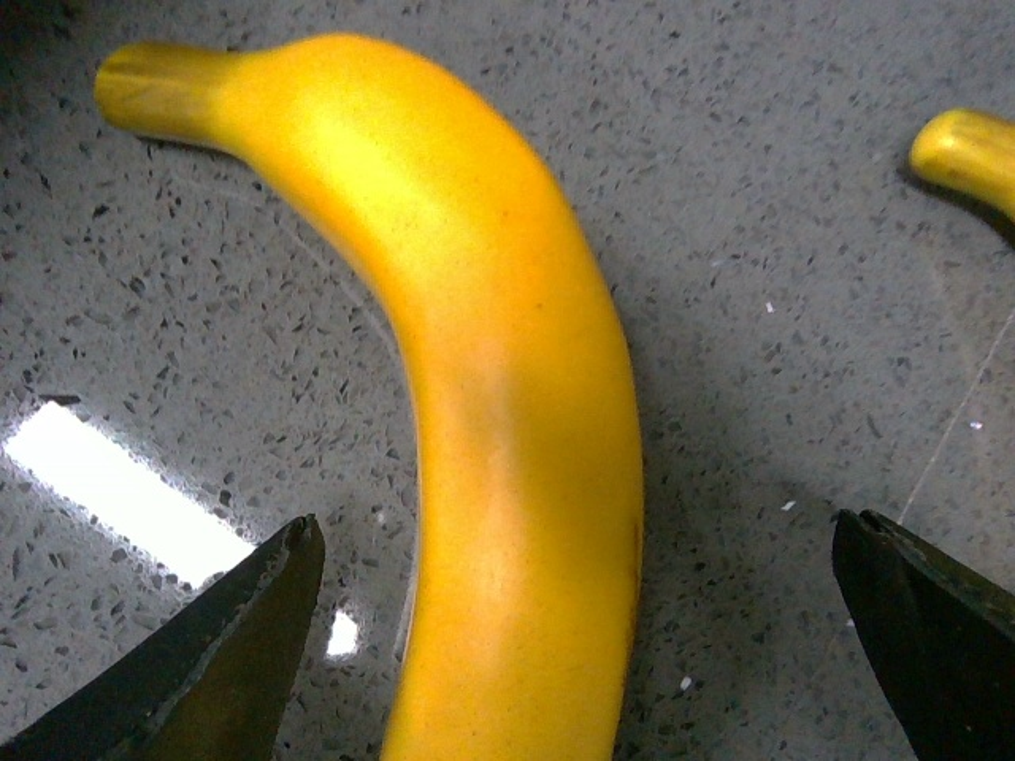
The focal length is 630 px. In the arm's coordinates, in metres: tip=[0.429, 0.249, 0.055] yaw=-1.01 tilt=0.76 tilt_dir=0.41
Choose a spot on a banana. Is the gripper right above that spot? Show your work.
Banana: pixel (414, 178)
Where the gripper would land: (558, 529)
Gap right in the picture ≈ -0.025 m
Gap up in the picture ≈ 0.052 m
Picture right, in the arm's axes = (cos(yaw), sin(yaw)) = (cos(-1.01), sin(-1.01)) = (0.532, -0.847)
Picture up, in the arm's axes = (-sin(yaw), cos(yaw)) = (0.847, 0.532)
Move = gap right · picture right + gap up · picture up = -0.025 · (0.532, -0.847) + 0.052 · (0.847, 0.532) = (0.031, 0.049) m
Target = tip + move = (0.429, 0.249) + (0.031, 0.049) = (0.460, 0.298) m
Length of the move = √(0.031² + 0.049²) = 0.058 m
Lined up (within 0.02 m)? 0.058 ≥ 0.02, so no
